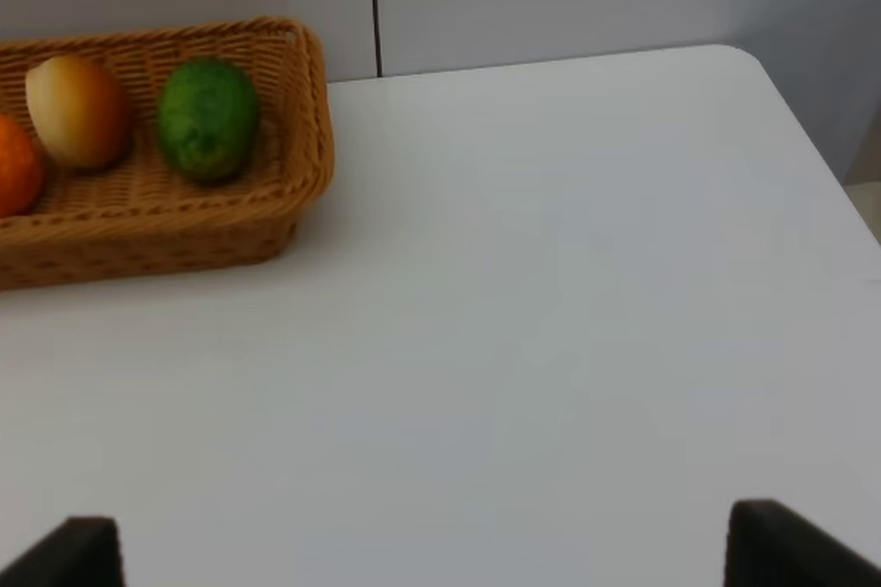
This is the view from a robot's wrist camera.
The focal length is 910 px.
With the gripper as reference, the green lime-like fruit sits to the left.
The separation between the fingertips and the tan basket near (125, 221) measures 14.1 inches.
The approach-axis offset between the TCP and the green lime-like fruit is 15.7 inches.
